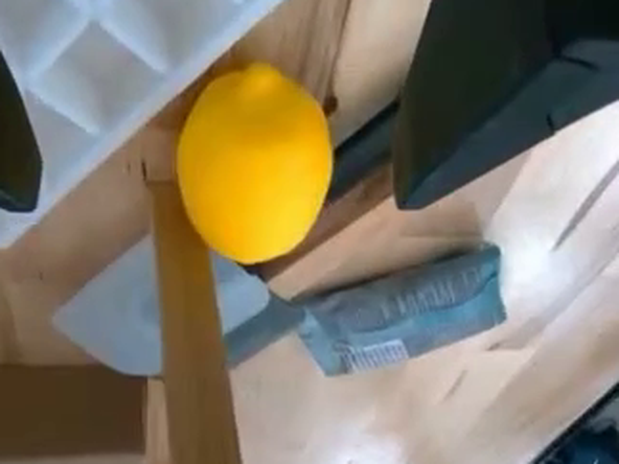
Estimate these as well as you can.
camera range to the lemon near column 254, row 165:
182 millimetres
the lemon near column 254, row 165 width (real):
52 millimetres
